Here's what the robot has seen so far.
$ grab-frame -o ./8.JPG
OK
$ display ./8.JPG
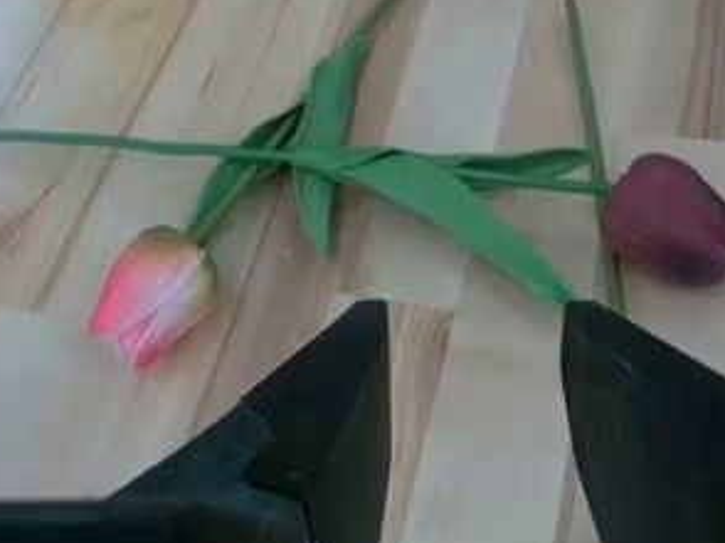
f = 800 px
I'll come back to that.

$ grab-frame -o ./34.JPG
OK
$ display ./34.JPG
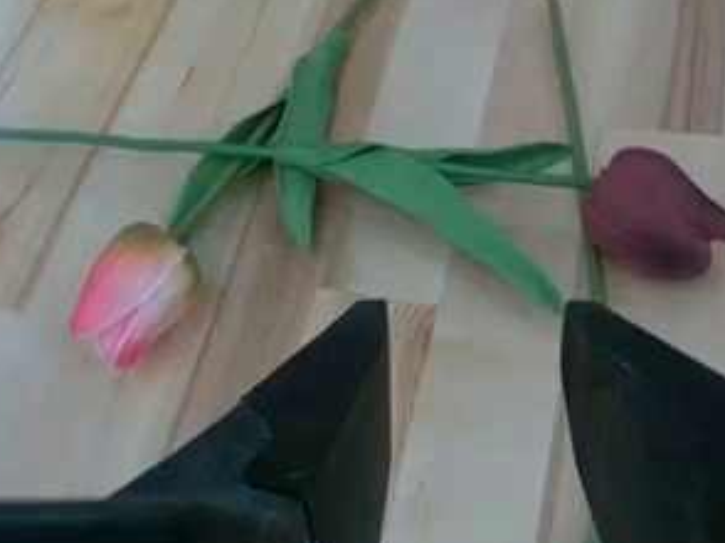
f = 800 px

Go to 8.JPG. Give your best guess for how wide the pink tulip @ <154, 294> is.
about 1.3 in
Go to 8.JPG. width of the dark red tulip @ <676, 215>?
about 1.7 in
